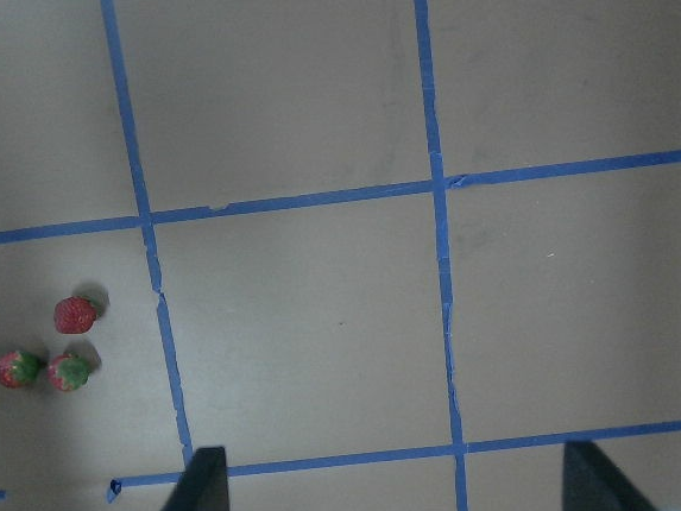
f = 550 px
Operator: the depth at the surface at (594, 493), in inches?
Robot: 4.9
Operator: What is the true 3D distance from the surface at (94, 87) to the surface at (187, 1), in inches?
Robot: 4.0
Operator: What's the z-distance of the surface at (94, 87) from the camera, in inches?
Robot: 17.5
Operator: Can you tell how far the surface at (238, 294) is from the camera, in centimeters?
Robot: 47.0
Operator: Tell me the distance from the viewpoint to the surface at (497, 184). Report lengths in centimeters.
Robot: 44.9
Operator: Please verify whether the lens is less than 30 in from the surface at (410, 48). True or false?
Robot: true
